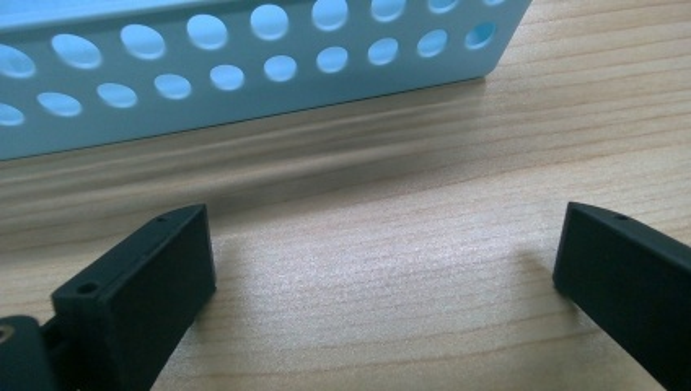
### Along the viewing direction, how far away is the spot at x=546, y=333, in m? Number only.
0.091

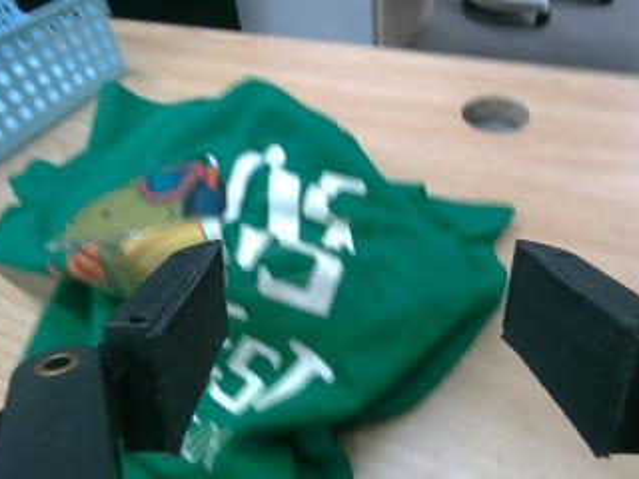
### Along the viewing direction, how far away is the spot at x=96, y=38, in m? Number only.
0.403

